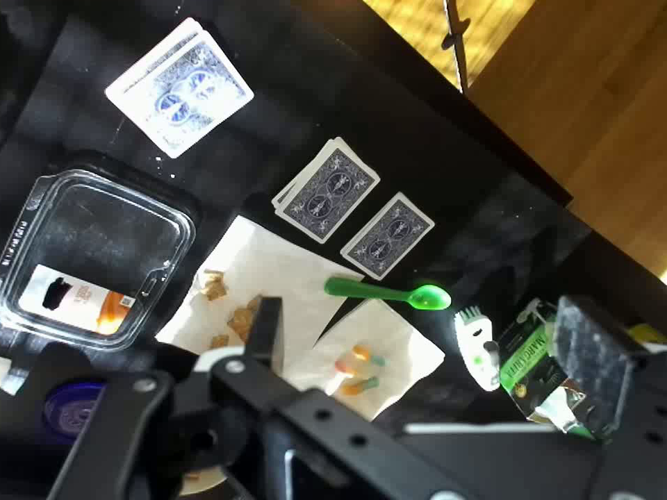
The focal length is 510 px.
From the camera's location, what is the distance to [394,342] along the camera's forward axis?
2.074 ft

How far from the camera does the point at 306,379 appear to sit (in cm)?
61.9

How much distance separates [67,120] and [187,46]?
4.31 inches

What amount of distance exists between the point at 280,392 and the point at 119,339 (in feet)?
1.500

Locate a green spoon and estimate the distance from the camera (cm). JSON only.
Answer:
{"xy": [390, 292], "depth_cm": 58.0}

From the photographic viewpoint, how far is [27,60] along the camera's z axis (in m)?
0.367

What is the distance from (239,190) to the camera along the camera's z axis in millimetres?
466

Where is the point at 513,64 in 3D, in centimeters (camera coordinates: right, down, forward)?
(52.1, -53.8, 149.1)

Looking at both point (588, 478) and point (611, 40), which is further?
point (611, 40)

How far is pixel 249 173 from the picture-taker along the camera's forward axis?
1.510 feet

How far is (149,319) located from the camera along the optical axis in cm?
50.7

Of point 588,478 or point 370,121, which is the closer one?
point 588,478

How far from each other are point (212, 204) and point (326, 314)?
188 millimetres

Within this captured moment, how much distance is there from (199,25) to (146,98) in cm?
7.0

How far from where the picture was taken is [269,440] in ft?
0.309

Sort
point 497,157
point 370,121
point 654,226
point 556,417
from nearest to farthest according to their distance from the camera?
point 370,121 < point 497,157 < point 556,417 < point 654,226

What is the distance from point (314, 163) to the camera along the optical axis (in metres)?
0.474

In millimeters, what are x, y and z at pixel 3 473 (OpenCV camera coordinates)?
(-363, 246, 555)
